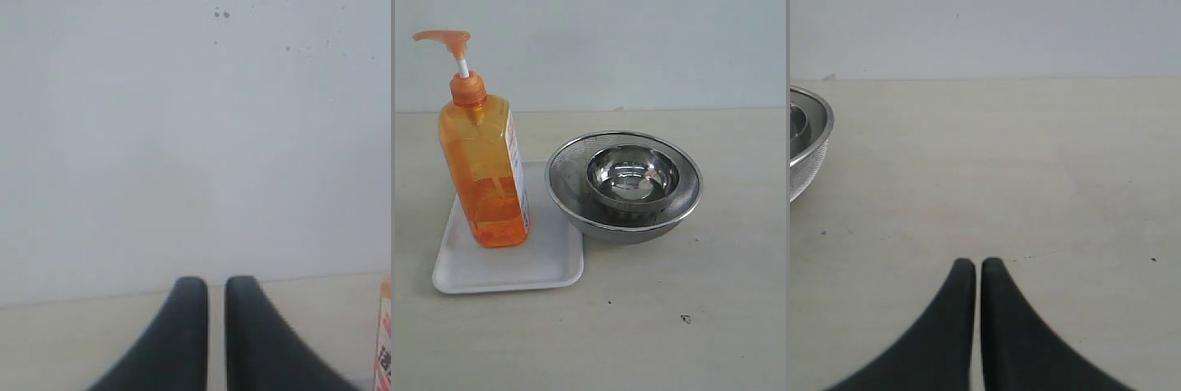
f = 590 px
Now find how far the pale wall at x=77, y=100 is from the spot at x=268, y=153. Say it as you would aloud.

Twenty-one centimetres

How far off is the pale wall at x=77, y=100 from whoever took this picture? Say it as you would aloud.

Sixty-one centimetres

camera to the spot at x=32, y=215 distance pls
Say it as you would aloud.

Sixty-five centimetres

Let me know the depth of the spot at x=202, y=111. Say it as you would aloud.

Sixty-two centimetres

What distance separates the spot at x=191, y=24 from the camera? Say it as you would aloud.

Fifty-eight centimetres

What depth does the camera see the spot at x=111, y=210 at? Say it as you would aloud.

Sixty-six centimetres

